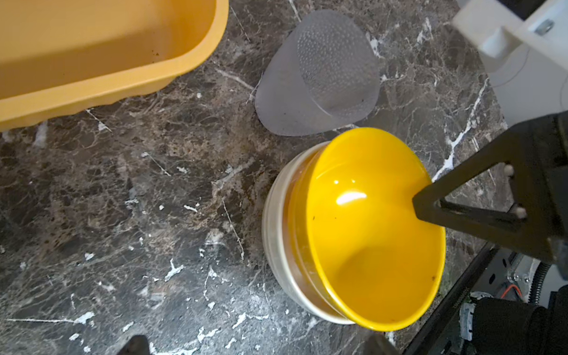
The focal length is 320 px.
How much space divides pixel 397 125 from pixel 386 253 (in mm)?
173

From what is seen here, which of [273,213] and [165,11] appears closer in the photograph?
[273,213]

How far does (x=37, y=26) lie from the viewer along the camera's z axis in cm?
18.7

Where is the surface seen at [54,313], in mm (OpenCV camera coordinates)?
(-135, 75, 176)

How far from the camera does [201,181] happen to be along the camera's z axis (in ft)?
0.77

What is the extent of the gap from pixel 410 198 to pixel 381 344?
0.16 metres

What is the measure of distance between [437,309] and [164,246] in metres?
0.29

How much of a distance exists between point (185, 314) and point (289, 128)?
147mm

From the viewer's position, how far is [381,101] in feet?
1.16

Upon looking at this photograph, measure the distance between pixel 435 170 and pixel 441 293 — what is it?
128 millimetres

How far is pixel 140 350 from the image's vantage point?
0.08 meters

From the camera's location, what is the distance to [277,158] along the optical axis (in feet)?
0.90

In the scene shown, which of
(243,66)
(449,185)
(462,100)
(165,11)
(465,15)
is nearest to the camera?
(465,15)

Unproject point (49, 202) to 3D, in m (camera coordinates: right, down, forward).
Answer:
(-0.143, 0.014, 0.181)

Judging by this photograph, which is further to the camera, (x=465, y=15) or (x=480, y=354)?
(x=480, y=354)

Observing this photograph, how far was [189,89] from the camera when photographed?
23.9 cm

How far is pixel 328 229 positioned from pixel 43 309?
188 millimetres

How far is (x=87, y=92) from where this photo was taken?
13.5 centimetres

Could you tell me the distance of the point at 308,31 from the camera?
206 mm

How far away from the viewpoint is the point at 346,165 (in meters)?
0.23

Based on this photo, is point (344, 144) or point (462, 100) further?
point (462, 100)

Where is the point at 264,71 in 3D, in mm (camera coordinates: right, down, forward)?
(-19, -87, 278)

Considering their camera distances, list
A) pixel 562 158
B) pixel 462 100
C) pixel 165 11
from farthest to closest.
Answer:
pixel 462 100
pixel 165 11
pixel 562 158
